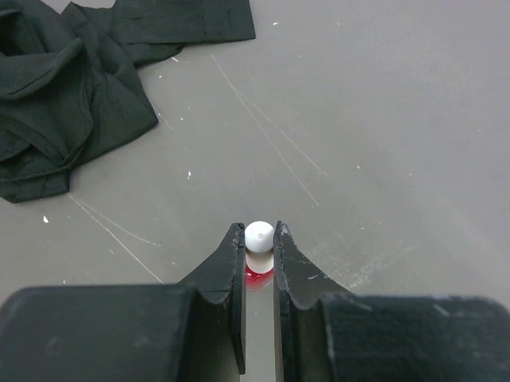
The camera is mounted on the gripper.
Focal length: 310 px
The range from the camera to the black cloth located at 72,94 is 229 millimetres.
